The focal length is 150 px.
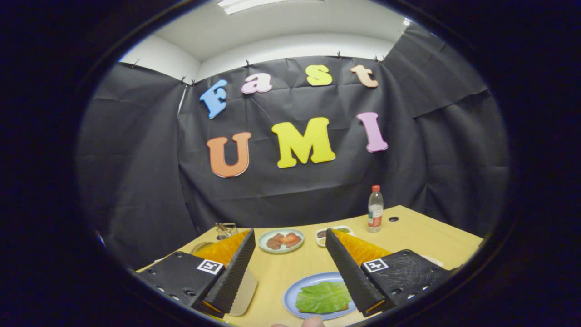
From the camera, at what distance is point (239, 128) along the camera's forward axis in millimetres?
884

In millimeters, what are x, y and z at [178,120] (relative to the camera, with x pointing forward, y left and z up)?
(813, 921, 415)

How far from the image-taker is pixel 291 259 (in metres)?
0.412

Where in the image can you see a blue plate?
[289, 295]

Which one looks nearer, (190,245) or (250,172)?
(190,245)

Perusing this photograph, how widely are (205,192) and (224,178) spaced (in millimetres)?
179

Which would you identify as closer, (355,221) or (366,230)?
(366,230)

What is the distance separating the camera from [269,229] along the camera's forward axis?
70.8 centimetres

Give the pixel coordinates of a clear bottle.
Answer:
(375, 209)

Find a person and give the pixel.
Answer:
[313, 321]

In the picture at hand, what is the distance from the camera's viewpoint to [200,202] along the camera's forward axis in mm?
839

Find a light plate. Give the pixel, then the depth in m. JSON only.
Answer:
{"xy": [265, 241], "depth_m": 0.551}

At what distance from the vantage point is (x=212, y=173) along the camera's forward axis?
85.5 cm

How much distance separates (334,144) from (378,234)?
63.2 centimetres

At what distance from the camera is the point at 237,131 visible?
883 mm

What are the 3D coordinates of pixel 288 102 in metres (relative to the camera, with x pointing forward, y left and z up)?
(0.885, 0.042, 0.484)

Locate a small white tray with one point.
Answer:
(338, 230)

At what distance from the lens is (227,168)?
0.858 m

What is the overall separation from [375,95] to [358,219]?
3.265 feet

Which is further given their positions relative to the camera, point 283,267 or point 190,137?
point 190,137

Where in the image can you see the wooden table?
[422,240]

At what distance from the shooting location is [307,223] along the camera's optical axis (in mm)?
828

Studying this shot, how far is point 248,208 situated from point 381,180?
88.7 centimetres
